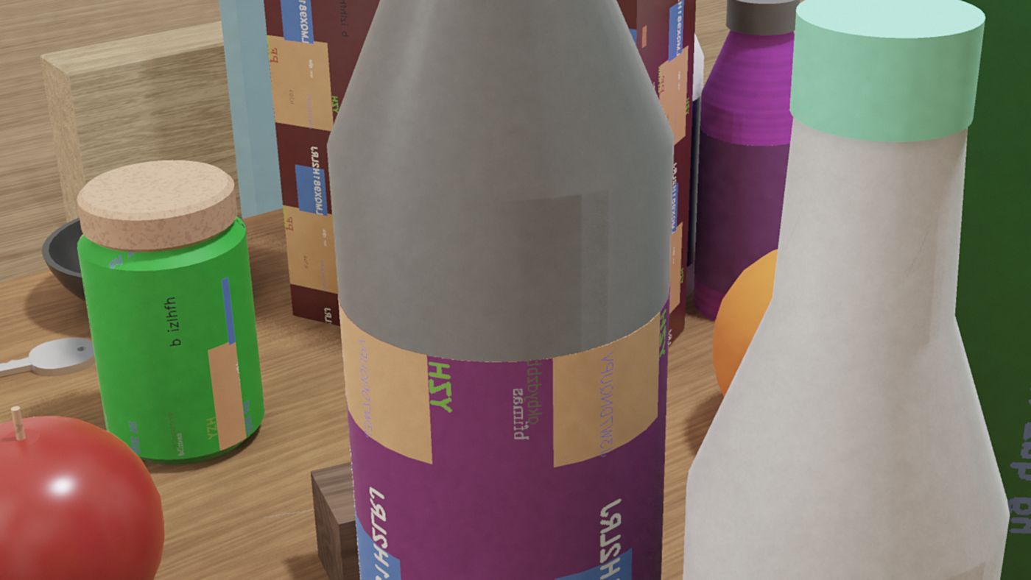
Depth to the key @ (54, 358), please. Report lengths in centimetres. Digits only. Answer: 62.3
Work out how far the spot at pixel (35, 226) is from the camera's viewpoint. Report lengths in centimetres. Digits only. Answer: 254.5
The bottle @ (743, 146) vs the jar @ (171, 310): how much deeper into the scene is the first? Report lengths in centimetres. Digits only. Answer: 9.2
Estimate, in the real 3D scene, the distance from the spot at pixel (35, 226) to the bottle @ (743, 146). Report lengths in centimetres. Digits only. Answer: 214.5
